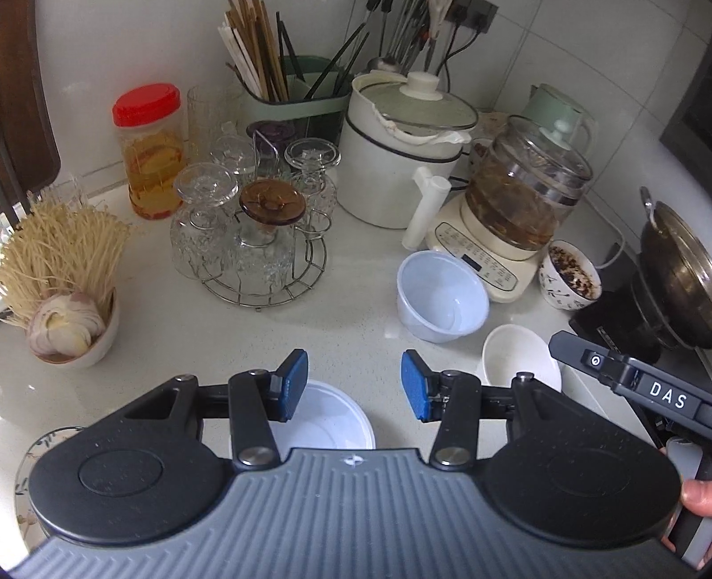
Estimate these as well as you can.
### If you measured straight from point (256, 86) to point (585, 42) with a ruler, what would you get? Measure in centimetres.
~89 cm

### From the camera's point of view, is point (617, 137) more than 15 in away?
yes

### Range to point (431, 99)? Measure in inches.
About 15 in.

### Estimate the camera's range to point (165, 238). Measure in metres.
It's roughly 0.39 m from the lens.

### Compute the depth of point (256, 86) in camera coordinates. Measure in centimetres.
Roughly 36 cm.

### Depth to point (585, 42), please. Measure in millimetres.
It's 572 mm away.

